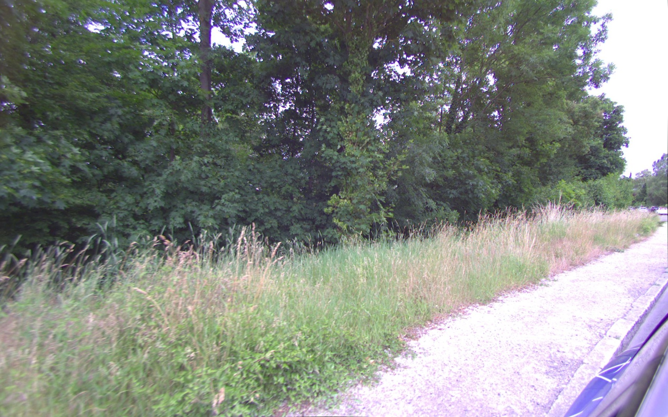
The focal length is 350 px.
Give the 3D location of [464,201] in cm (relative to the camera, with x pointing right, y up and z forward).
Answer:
(569, 12, 1458)

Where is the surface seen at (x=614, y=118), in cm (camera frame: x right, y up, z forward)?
(2346, 684, 2844)

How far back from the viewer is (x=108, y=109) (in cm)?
780

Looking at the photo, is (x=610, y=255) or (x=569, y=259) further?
(x=610, y=255)

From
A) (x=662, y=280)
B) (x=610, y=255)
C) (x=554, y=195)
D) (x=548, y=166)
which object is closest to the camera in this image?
(x=662, y=280)

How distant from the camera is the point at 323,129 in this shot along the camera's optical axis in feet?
26.9

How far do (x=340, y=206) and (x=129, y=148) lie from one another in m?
5.17

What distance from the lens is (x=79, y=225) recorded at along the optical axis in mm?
7009

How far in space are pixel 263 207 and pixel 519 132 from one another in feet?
45.0

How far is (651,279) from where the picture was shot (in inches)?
244

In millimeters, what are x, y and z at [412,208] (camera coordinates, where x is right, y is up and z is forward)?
(3046, -139, 12763)

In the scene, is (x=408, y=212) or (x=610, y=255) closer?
(x=610, y=255)

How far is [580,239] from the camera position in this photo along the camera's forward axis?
8.81 metres

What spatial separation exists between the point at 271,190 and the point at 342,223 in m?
3.03

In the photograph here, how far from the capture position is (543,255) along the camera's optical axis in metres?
7.09

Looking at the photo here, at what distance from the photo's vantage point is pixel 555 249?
25.5ft

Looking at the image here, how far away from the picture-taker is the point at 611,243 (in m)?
10.4

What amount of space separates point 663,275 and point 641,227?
11.0 m

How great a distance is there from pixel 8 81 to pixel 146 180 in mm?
3520

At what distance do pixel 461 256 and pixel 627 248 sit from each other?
8.15m

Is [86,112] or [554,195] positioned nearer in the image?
[86,112]

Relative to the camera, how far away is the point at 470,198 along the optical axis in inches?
542

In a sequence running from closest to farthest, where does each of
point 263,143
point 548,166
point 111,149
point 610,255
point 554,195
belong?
point 111,149 → point 610,255 → point 263,143 → point 554,195 → point 548,166
